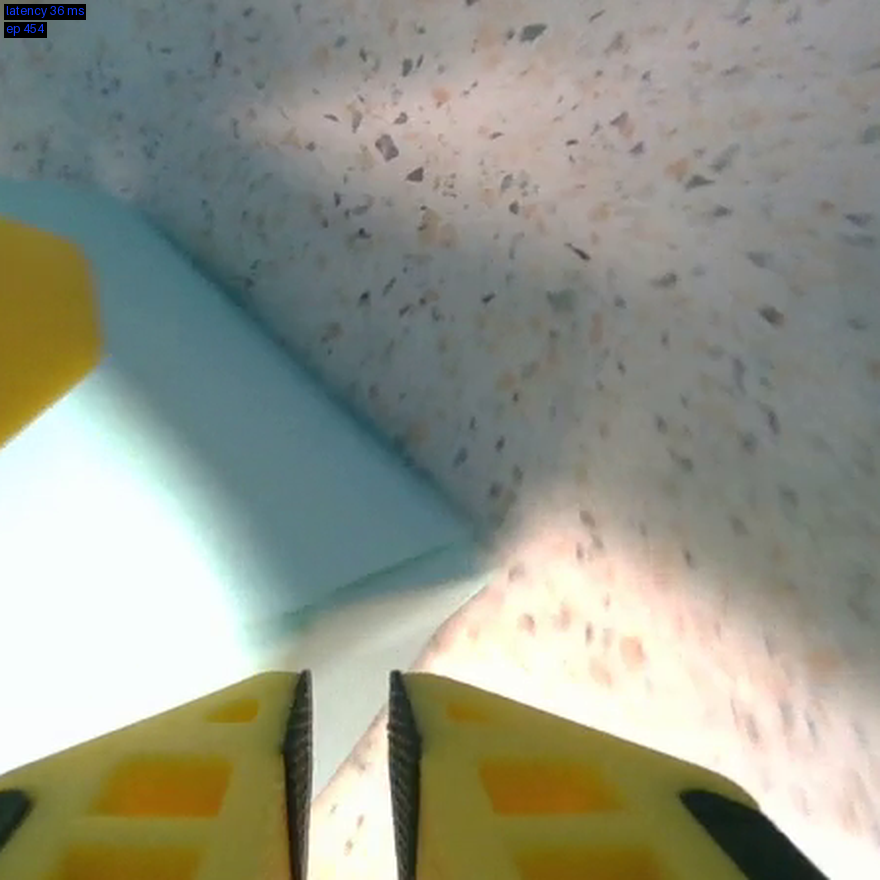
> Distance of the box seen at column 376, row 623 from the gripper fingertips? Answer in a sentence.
The box seen at column 376, row 623 is 2.2 centimeters away.
